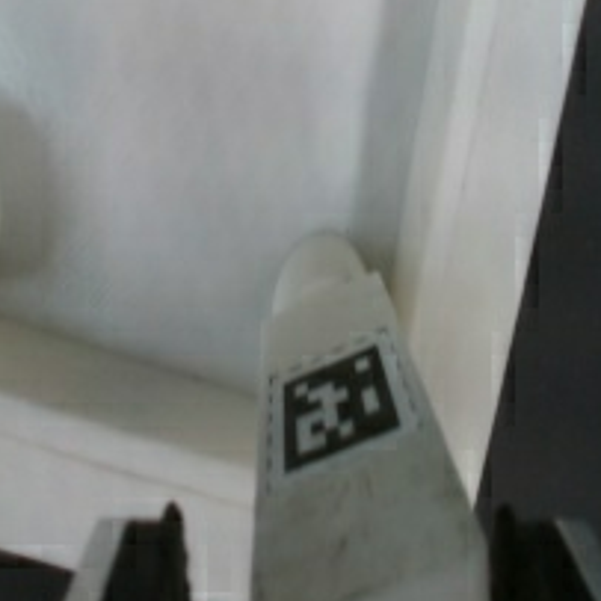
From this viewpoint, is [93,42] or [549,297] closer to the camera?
[93,42]

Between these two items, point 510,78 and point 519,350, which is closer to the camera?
point 510,78

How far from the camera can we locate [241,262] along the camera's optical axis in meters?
0.15

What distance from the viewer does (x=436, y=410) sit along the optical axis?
12.9 centimetres

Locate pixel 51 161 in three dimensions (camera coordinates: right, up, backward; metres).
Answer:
(-0.073, 0.023, -0.139)

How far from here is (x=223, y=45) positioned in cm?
13.4

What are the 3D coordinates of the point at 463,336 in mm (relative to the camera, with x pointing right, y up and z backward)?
(44, -5, -125)

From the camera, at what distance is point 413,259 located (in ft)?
0.43

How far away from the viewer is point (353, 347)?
0.324 feet

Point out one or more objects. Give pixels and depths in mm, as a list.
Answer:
- leg (350, 451): 78 mm

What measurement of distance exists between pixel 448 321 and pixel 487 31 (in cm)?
4.1

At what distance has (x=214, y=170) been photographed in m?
0.14

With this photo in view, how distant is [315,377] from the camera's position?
0.10m

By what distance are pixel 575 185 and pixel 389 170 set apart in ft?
0.20

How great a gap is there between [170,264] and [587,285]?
135mm

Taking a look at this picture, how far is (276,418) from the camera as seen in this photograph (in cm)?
9.0

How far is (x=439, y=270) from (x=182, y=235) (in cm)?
7.6

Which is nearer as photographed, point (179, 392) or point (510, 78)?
point (510, 78)
